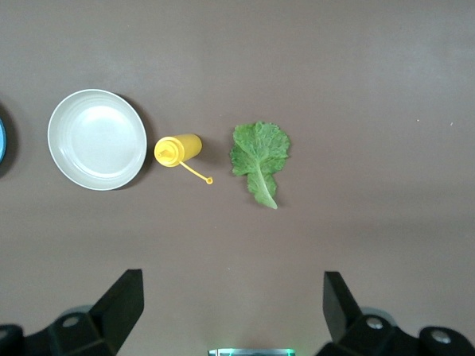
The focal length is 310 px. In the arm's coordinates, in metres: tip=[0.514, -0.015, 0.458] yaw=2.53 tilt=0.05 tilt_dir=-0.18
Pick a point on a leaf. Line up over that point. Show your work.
Leaf: at (258, 155)
Going straight down, the gripper lands at: (259, 166)
Offset right in the picture ≈ -0.001 m
Offset up in the picture ≈ 0.021 m
Picture right, in the arm's axes = (cos(yaw), sin(yaw)) = (cos(2.53), sin(2.53)) = (-0.819, 0.574)
Picture up, in the arm's axes = (-sin(yaw), cos(yaw)) = (-0.574, -0.819)
Move = offset right × picture right + offset up × picture up = -0.001 × (-0.819, 0.574) + 0.021 × (-0.574, -0.819) = (-0.011, -0.018) m
Goal = tip + move = (0.514, -0.015) + (-0.011, -0.018) = (0.503, -0.033) m
Distance to move = √((-0.011)² + (-0.018)²) = 0.021 m
Already lined up (within 0.02 m)? 0.021 ≥ 0.02, so no
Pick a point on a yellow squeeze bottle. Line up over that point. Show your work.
Yellow squeeze bottle: at (173, 149)
Going straight down, the gripper lands at: (259, 166)
Offset right in the picture ≈ -0.128 m
Offset up in the picture ≈ 0.043 m
Picture right, in the arm's axes = (cos(yaw), sin(yaw)) = (cos(2.53), sin(2.53)) = (-0.819, 0.574)
Picture up, in the arm's axes = (-sin(yaw), cos(yaw)) = (-0.574, -0.819)
Move = offset right × picture right + offset up × picture up = -0.128 × (-0.819, 0.574) + 0.043 × (-0.574, -0.819) = (0.080, -0.109) m
Goal = tip + move = (0.514, -0.015) + (0.080, -0.109) = (0.594, -0.124) m
Distance to move = √(0.080² + (-0.109)²) = 0.135 m
Already lined up (within 0.02 m)? 0.135 ≥ 0.02, so no
